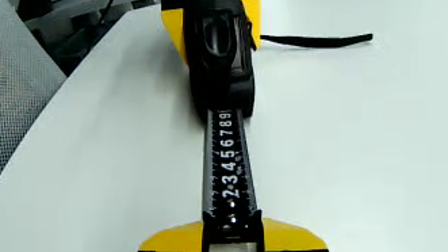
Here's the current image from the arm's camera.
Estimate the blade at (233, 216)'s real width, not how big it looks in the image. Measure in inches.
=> Around 1.0 in across.
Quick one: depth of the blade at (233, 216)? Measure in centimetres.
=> Somewhere near 11.8 cm.
